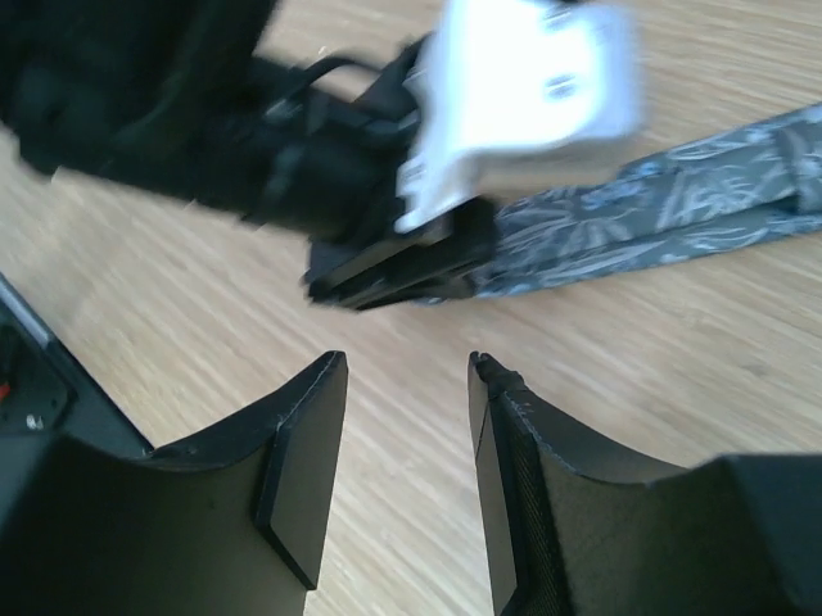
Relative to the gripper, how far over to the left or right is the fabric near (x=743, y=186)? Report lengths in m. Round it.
0.16 to the right
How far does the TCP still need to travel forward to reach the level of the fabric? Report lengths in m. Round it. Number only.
0.12
